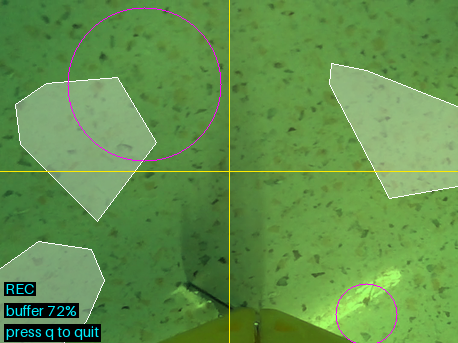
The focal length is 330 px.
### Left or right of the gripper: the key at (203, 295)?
left

